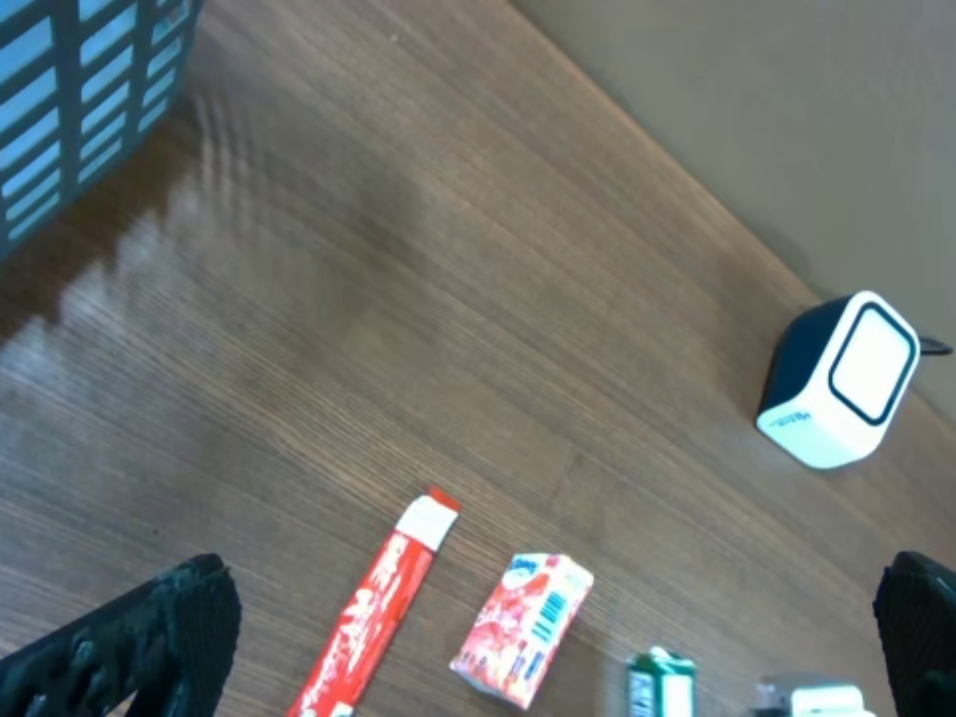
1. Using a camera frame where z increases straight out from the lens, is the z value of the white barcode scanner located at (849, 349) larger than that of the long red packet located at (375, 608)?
Yes.
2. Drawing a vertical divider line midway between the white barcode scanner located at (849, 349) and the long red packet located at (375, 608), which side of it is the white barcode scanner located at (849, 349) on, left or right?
Right.
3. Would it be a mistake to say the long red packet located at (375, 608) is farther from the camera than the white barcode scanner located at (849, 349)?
Yes.
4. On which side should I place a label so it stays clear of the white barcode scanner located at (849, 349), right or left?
Left.
